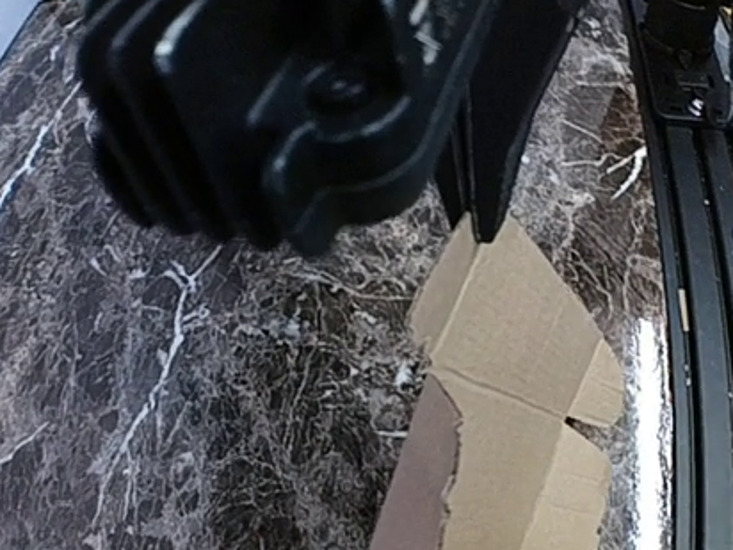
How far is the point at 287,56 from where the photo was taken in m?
0.048

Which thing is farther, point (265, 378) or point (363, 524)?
point (265, 378)

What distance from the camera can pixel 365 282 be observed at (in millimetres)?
409

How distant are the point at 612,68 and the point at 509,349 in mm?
372

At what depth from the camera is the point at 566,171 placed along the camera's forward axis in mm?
423

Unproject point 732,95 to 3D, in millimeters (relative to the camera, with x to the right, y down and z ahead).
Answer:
(295, -146, 419)

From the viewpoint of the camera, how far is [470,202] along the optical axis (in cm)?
15.1

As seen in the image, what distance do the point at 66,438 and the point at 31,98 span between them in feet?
1.290

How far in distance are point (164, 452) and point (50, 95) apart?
42.0 centimetres

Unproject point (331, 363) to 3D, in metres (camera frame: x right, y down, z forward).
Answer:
(-0.022, 0.057, 0.387)

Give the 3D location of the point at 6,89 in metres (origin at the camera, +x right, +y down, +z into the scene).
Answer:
(-0.420, -0.212, 0.603)

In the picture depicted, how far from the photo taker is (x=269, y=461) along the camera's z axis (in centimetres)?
36.3

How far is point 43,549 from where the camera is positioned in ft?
1.165

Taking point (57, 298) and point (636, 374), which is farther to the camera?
point (57, 298)

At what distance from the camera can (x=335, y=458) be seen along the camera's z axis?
35.8cm

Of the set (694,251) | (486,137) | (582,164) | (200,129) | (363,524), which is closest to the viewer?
(200,129)

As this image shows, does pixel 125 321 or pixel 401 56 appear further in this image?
pixel 125 321

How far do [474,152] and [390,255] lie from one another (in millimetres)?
280

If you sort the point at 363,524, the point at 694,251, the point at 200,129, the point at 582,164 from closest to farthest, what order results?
the point at 200,129, the point at 363,524, the point at 694,251, the point at 582,164

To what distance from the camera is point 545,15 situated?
104mm

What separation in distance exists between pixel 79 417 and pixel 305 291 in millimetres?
189

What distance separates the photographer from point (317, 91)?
0.047 m

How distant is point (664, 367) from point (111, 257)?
410mm
